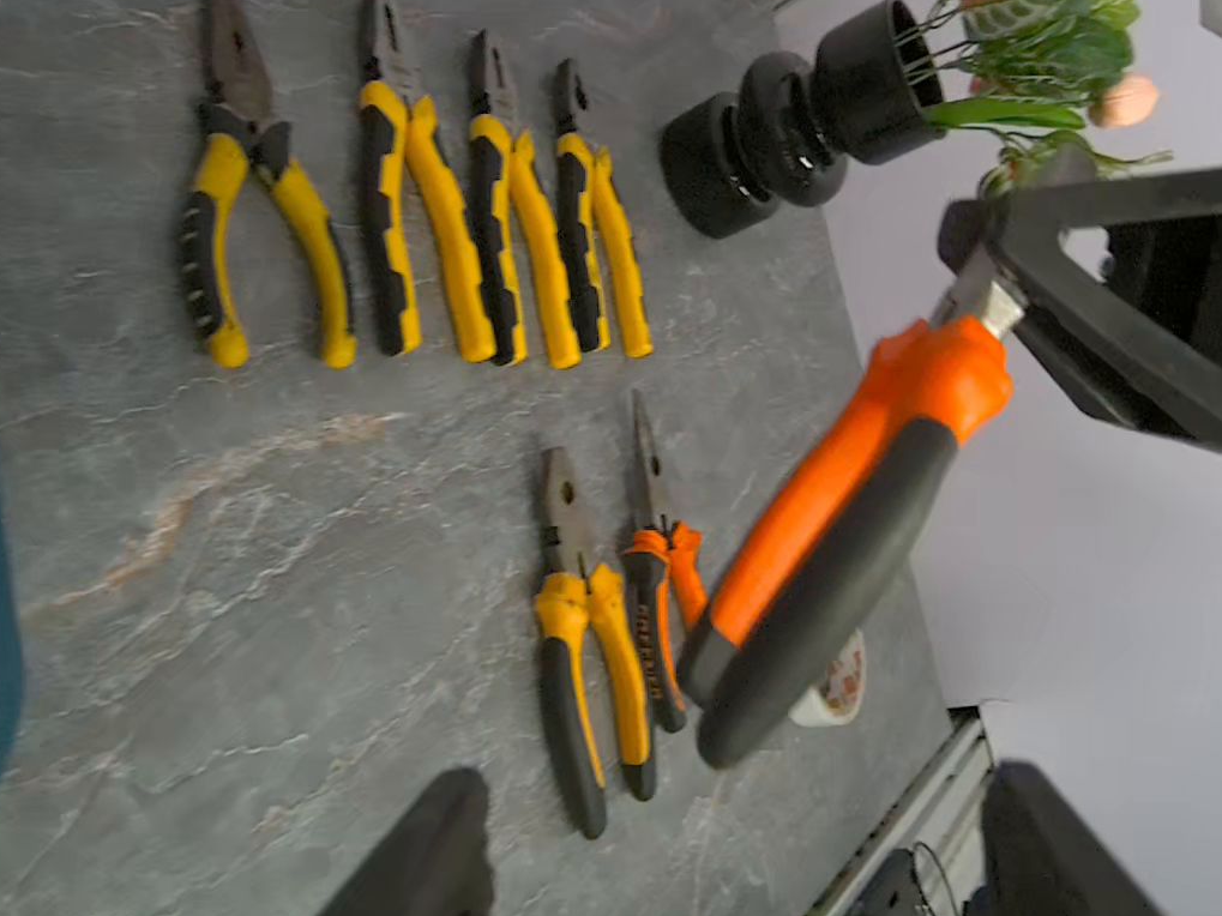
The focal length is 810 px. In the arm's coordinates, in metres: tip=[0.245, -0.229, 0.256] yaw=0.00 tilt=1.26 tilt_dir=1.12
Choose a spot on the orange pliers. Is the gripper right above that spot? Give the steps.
Orange pliers: at (826, 550)
Where the gripper would land: (722, 810)
Error right in the image ≈ 0.057 m
Error up in the image ≈ 0.049 m
Image right, in the arm's axes = (cos(yaw), sin(yaw)) = (cos(0.00), sin(0.00)) = (1.000, 0.000)
Image up, in the arm's axes = (-sin(yaw), cos(yaw)) = (0.000, 1.000)
Move = error right * image right + error up * image up = 0.057 * (1.000, 0.000) + 0.049 * (0.000, 1.000) = (0.057, 0.049) m
New position = tip + move = (0.245, -0.229) + (0.057, 0.049) = (0.302, -0.180) m
Length of the move = sqrt(0.057^2 + 0.049^2) = 0.075 m
Lined up (within 0.02 m)? 0.075 >= 0.02, so no
